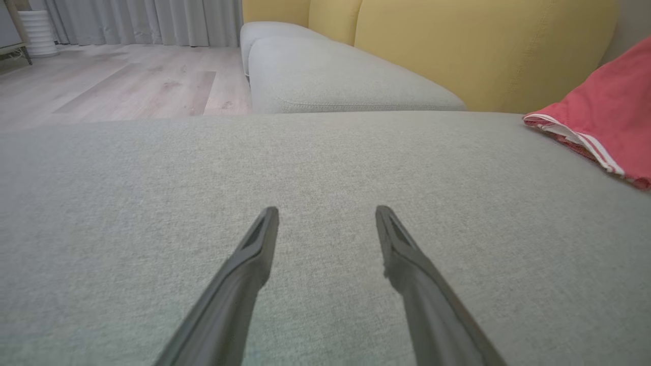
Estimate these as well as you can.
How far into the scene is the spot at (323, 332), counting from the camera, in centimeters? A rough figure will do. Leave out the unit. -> 12
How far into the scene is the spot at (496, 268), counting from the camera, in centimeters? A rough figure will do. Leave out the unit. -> 16
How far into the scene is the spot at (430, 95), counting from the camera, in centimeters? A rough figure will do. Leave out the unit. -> 64
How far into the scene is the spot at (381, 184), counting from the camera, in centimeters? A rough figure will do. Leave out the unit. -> 22
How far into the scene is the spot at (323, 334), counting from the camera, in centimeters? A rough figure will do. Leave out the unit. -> 12
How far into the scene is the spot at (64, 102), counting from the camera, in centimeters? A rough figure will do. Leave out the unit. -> 127
